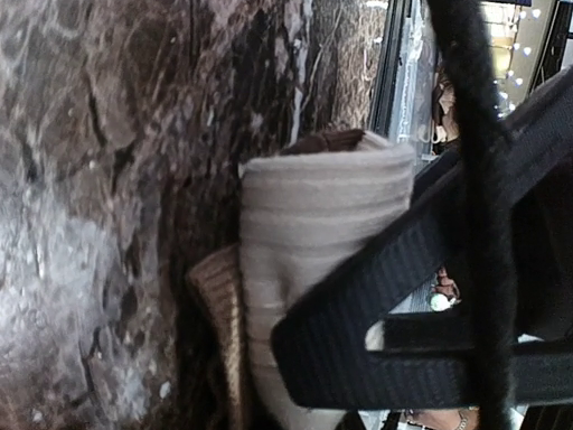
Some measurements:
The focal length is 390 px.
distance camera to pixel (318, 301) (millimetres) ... 62
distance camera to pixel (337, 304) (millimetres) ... 60
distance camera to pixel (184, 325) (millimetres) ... 68
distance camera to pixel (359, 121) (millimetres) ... 168
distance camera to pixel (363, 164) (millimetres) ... 70
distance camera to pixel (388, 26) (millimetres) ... 213
